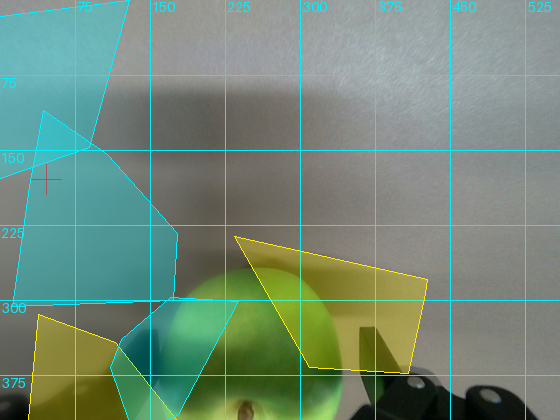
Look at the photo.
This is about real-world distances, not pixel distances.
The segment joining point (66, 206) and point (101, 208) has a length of 2 cm.
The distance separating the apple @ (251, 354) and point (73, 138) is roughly 13 cm.
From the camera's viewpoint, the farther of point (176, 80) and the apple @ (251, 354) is point (176, 80).
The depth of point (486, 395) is 10 cm.
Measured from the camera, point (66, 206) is 17 cm away.
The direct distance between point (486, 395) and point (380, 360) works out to 3 cm.
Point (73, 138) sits 16 cm from the camera.
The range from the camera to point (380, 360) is 12 cm.
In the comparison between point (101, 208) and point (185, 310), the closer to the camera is point (185, 310).
